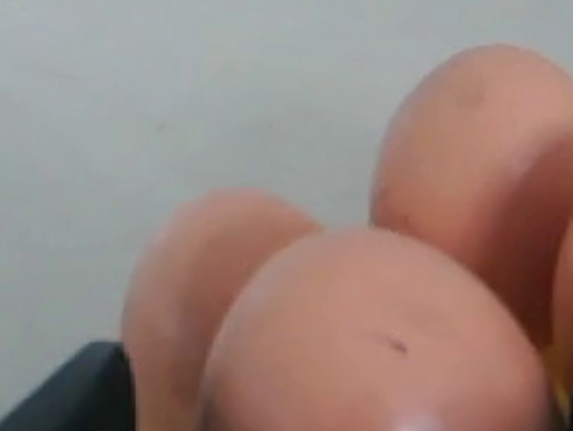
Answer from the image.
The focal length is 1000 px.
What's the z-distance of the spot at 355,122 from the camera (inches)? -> Looks like 11.9in.
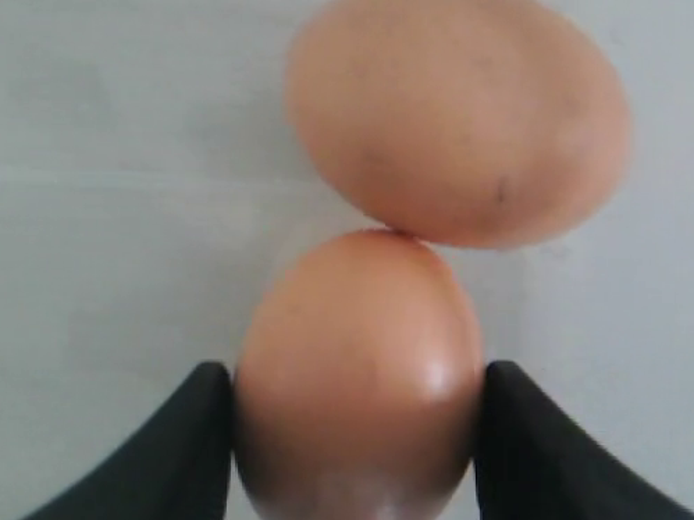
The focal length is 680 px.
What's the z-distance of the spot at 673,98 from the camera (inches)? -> Looks like 5.7in.
